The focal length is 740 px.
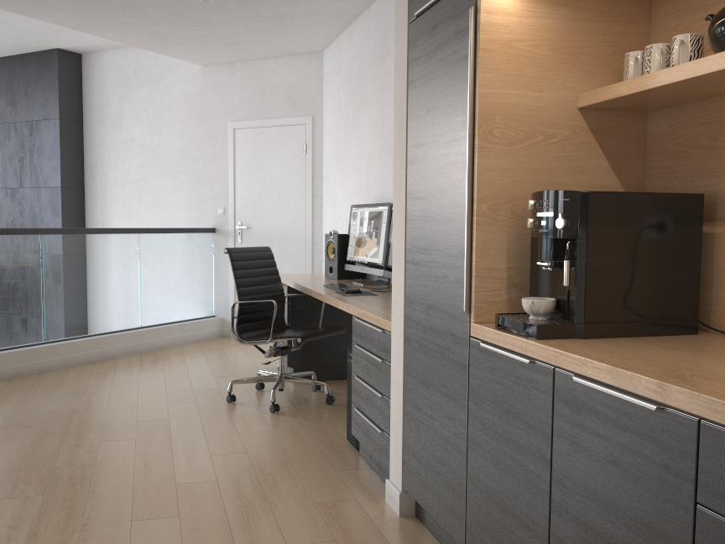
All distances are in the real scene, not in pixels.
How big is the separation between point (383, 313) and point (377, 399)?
0.38 meters

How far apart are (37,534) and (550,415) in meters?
1.98

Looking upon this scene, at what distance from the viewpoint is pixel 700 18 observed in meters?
2.17

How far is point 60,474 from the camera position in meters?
3.37

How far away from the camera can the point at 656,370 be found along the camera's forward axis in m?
1.56

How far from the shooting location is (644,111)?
93.6 inches

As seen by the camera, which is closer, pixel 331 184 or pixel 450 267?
pixel 450 267

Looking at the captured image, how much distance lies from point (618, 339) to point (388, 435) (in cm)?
136

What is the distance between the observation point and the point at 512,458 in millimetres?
2038

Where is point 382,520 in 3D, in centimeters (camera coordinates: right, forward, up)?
(8, 288, -97)

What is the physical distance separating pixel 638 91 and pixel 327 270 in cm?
358

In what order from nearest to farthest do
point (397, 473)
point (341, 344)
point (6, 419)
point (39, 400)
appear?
point (397, 473) → point (6, 419) → point (39, 400) → point (341, 344)

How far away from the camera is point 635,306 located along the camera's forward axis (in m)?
2.01

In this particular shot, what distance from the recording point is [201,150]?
295 inches

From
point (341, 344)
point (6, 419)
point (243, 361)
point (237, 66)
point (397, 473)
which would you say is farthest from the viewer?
point (237, 66)

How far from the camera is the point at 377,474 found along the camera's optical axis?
11.2ft

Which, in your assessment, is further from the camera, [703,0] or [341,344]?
[341,344]

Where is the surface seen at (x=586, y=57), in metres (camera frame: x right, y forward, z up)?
(0.69, 2.33, 0.66)

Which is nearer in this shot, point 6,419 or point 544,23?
point 544,23

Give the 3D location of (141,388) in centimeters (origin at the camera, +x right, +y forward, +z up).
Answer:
(-154, 515, -81)

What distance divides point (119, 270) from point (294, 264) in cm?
158

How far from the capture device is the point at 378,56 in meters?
5.15

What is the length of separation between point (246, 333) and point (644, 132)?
116 inches
